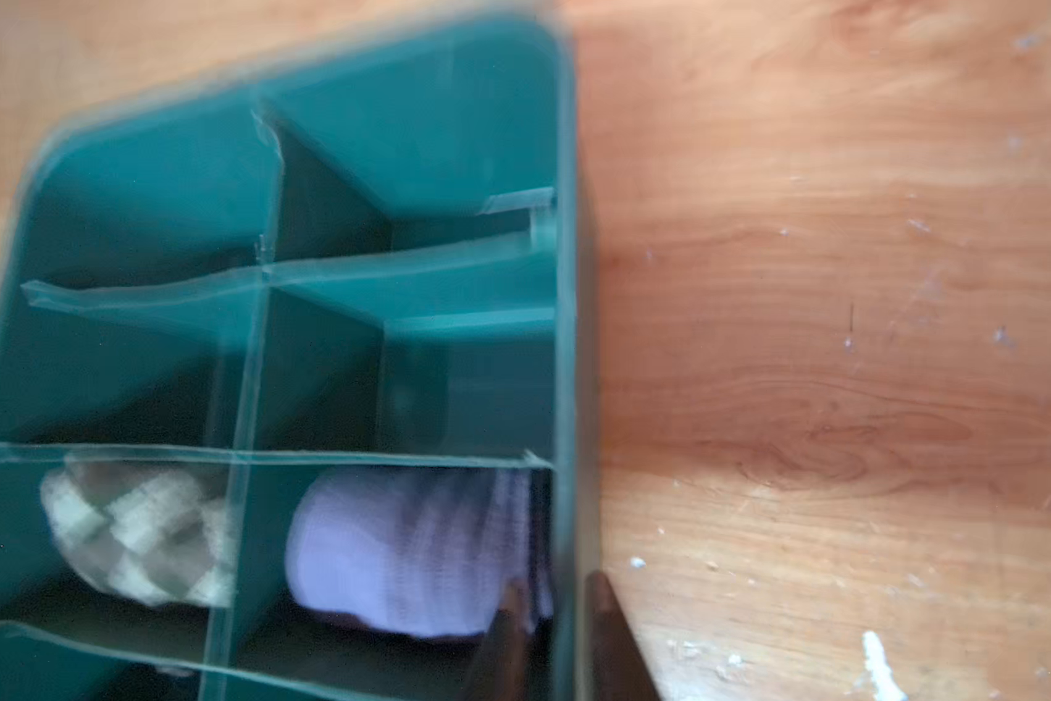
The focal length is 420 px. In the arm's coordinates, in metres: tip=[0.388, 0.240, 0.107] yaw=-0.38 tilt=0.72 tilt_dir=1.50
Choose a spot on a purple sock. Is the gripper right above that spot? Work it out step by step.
Purple sock: at (404, 551)
Where the gripper would land: (555, 596)
Gap right in the image ≈ -0.053 m
Gap up in the image ≈ 0.003 m
Image right, in the arm's axes = (cos(yaw), sin(yaw)) = (cos(-0.38), sin(-0.38)) = (0.929, -0.371)
Image up, in the arm's axes = (-sin(yaw), cos(yaw)) = (0.371, 0.929)
Move = gap right · image right + gap up · image up = -0.053 · (0.929, -0.371) + 0.003 · (0.371, 0.929) = (-0.048, 0.022) m
Target = tip + move = (0.388, 0.240) + (-0.048, 0.022) = (0.340, 0.262) m
Length of the move = √((-0.048)² + 0.022²) = 0.053 m
Lined up (within 0.02 m)? 0.053 ≥ 0.02, so no
